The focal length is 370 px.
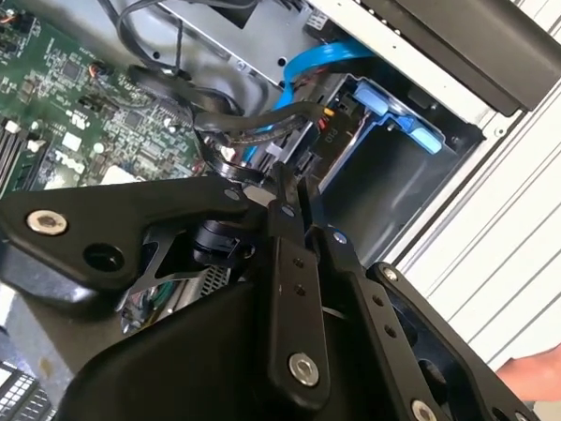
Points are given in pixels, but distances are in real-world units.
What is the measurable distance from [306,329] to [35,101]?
1.102ft

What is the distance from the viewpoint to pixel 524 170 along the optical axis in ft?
1.088

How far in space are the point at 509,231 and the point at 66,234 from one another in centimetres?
38.5

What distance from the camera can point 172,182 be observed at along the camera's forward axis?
0.340 feet

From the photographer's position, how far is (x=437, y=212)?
0.599 feet

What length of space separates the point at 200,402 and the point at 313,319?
0.093 feet

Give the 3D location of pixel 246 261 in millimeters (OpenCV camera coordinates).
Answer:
(-10, 15, 113)

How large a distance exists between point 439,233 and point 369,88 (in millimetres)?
231

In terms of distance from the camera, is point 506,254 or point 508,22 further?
point 506,254

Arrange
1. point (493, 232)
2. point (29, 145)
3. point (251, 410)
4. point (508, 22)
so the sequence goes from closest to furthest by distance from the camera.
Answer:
1. point (251, 410)
2. point (508, 22)
3. point (29, 145)
4. point (493, 232)

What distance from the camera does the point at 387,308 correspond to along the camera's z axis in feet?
0.307

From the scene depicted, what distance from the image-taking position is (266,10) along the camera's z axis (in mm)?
212

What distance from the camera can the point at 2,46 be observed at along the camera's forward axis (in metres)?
0.291

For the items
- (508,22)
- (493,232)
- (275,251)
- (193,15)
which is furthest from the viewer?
(493,232)

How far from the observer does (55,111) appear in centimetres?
31.0

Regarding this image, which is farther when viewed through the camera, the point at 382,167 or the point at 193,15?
the point at 382,167

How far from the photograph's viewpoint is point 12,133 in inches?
11.88

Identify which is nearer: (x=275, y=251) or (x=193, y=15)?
(x=275, y=251)

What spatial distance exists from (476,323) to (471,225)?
0.380 feet

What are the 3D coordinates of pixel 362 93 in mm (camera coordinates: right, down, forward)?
(38, -54, 169)

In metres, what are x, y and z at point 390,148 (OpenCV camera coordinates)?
(0.077, -0.044, 0.262)

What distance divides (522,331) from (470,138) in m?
0.329

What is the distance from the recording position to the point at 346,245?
0.125 m
